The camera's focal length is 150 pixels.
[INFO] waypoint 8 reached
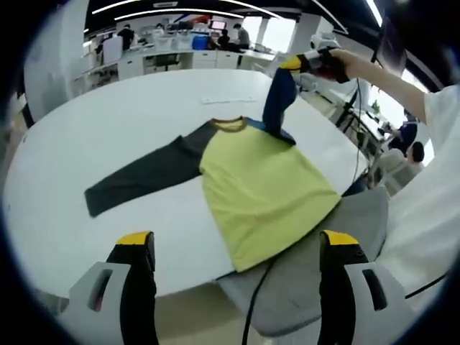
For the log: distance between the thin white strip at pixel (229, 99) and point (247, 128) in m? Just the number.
0.235
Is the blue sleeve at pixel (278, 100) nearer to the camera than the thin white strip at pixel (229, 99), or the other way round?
blue sleeve
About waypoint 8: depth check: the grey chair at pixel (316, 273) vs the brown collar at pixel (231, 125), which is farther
brown collar
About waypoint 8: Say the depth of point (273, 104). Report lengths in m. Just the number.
0.366
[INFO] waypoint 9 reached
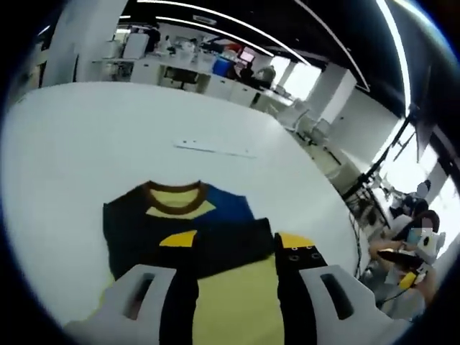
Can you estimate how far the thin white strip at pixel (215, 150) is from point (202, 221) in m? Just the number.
0.264
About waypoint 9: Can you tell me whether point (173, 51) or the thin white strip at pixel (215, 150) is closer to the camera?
thin white strip at pixel (215, 150)
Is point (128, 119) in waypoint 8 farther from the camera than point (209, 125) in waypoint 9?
nope
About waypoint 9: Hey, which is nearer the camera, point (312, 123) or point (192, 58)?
point (192, 58)
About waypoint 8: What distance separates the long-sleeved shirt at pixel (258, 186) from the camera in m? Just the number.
0.368
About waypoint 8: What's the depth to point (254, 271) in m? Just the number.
0.242
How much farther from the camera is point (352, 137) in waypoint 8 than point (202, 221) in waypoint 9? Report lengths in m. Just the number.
1.763
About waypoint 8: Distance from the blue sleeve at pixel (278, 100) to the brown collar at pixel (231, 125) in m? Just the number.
0.203
